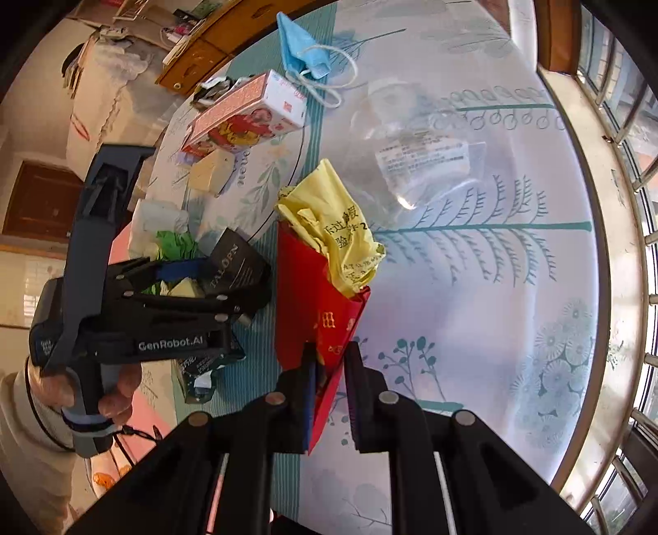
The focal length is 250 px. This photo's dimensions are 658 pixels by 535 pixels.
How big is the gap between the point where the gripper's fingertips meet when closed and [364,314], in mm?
31

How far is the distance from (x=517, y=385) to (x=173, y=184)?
0.46 m

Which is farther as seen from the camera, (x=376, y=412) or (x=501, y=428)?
(x=501, y=428)

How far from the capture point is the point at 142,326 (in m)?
0.09

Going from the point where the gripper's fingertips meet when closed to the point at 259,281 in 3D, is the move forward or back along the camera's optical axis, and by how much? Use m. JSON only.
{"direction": "forward", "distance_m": 0.050}

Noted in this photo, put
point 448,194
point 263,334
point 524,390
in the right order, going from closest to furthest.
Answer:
point 524,390 < point 448,194 < point 263,334

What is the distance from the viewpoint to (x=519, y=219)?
10.2 centimetres

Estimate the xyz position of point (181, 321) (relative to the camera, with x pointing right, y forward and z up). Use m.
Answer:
(-0.077, 0.113, -0.019)

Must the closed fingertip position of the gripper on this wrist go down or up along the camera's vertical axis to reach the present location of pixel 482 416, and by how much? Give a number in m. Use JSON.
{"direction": "down", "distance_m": 0.035}

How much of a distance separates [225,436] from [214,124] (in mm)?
229

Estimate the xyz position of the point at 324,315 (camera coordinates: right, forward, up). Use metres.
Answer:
(-0.002, 0.102, -0.013)

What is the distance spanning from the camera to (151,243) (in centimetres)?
23.1

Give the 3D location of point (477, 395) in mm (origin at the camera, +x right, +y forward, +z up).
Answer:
(78, 107, -59)

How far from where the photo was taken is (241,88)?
0.16m

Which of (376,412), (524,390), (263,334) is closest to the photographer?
(376,412)

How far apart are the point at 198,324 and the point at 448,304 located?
5.09 inches

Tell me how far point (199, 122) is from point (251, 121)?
7.9 cm

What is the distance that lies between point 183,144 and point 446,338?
0.29 m

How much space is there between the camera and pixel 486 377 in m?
0.11

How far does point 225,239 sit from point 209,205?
0.249ft

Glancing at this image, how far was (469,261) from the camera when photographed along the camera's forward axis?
116 millimetres

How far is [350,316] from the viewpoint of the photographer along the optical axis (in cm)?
9.8

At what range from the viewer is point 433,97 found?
0.13m

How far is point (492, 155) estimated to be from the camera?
0.11 meters

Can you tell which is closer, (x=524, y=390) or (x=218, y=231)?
(x=524, y=390)

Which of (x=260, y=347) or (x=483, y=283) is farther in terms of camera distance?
(x=260, y=347)

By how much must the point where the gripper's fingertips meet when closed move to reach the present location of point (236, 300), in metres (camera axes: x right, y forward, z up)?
(-0.060, 0.022, 0.026)
